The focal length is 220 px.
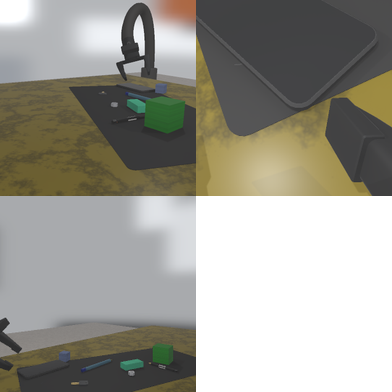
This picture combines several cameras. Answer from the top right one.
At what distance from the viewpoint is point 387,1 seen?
0.160 m

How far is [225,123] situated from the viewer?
0.133 metres

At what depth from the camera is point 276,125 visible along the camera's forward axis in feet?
0.430

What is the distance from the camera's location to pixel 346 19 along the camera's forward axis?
147 mm

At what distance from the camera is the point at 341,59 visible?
0.135m

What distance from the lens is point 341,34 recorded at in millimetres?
143

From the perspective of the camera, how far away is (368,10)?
0.159m

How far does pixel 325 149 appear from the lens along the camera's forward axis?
0.125 m
